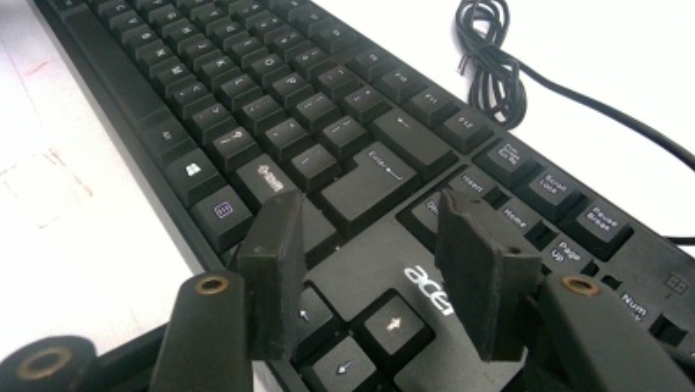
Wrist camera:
From the camera, how far is the spot at (x=632, y=169)?
A) 17.6cm
B) 7.4cm
C) 11.5cm
=> A
From the camera, how far is the spot at (x=493, y=85)?
A) 19.9cm
B) 13.5cm
C) 29.5cm
D) 9.1cm
=> A
From the camera, how far is the spot at (x=667, y=299)?
A) 28.8cm
B) 18.6cm
C) 44.7cm
D) 12.0cm
=> D
From the camera, how far is the spot at (x=354, y=180)?
A) 3.7cm
B) 7.2cm
C) 14.1cm
D) 27.6cm
=> C
From the camera, how far is the spot at (x=585, y=139)?
A) 18.7cm
B) 28.8cm
C) 68.6cm
D) 44.5cm
=> A
From the camera, how far is the spot at (x=160, y=78)?
A) 11.1cm
B) 17.7cm
C) 28.3cm
=> B
How far into the scene is the spot at (x=127, y=306), counting from the camera?
A) 6.2cm
B) 13.2cm
C) 28.2cm
=> B
Between the spot at (x=127, y=306) and the spot at (x=493, y=85), how far is it?
A) 13.0cm
B) 19.3cm
=> B
